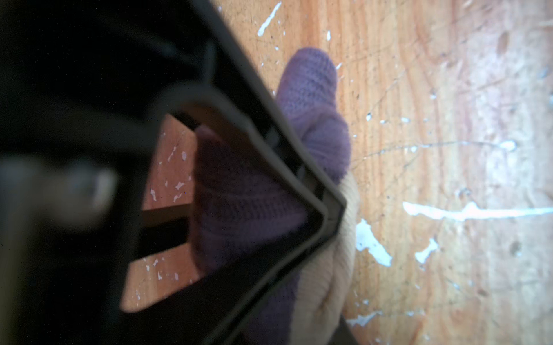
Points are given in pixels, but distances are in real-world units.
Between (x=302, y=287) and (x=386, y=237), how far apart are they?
0.153ft

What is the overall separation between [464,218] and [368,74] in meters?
0.065

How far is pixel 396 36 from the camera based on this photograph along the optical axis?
0.079m

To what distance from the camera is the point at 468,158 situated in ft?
0.230

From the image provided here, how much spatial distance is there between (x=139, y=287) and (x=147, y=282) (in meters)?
0.015

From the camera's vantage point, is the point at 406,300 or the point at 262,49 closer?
the point at 406,300

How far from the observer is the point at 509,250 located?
0.066 meters

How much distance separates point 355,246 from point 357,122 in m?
0.051

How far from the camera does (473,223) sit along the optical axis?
71 millimetres

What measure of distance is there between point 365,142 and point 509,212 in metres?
0.052

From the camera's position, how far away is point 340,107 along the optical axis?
0.298 ft

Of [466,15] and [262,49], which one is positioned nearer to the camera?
[466,15]

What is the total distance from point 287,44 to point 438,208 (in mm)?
100

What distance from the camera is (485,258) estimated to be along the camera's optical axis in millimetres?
70

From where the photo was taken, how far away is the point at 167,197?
0.516ft

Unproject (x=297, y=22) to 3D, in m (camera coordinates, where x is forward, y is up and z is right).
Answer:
(0.099, 0.073, 0.011)

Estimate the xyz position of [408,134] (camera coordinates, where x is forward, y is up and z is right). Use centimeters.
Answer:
(7.8, 1.5, 5.4)

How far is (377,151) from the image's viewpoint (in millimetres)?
84

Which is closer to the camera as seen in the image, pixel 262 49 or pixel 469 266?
pixel 469 266

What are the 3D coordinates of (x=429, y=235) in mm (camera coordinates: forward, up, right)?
(77, -23, 61)

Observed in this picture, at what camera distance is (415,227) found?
0.260ft
